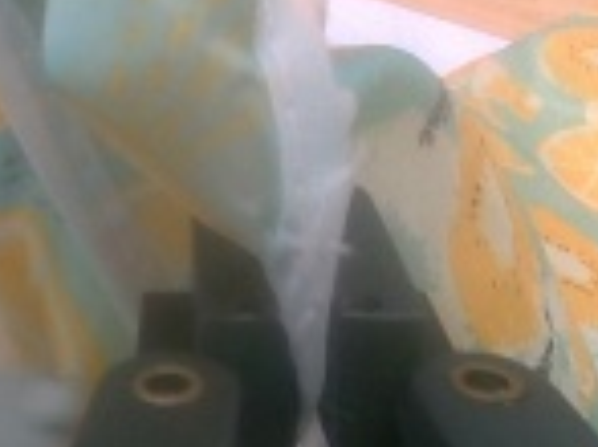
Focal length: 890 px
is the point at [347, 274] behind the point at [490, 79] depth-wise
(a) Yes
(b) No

(b) No

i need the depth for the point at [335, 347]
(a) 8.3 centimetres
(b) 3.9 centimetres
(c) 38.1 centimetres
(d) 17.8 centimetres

(a) 8.3 centimetres

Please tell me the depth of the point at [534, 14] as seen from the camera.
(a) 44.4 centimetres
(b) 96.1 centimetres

(a) 44.4 centimetres

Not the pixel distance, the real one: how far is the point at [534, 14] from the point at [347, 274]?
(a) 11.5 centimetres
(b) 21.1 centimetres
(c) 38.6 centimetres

(c) 38.6 centimetres

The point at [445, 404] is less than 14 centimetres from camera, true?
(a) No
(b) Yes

(b) Yes

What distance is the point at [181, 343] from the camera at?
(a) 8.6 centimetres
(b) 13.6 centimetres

(a) 8.6 centimetres

